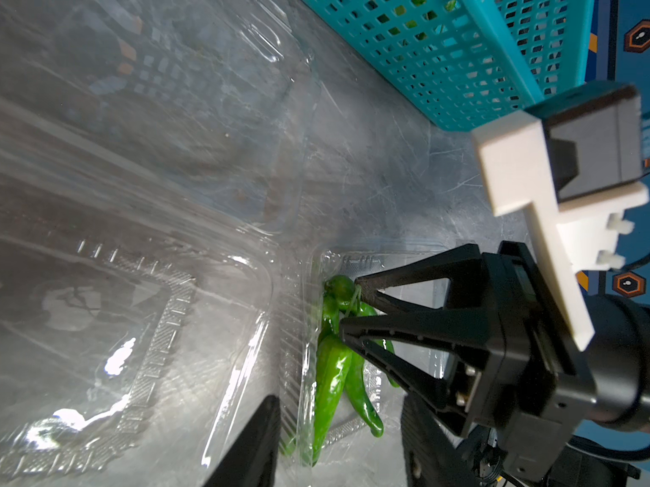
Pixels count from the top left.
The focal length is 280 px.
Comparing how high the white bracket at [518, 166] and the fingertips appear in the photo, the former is higher.
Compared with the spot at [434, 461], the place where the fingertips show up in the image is higher.
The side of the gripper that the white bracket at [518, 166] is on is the right.
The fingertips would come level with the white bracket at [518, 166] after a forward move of 4.4 cm.
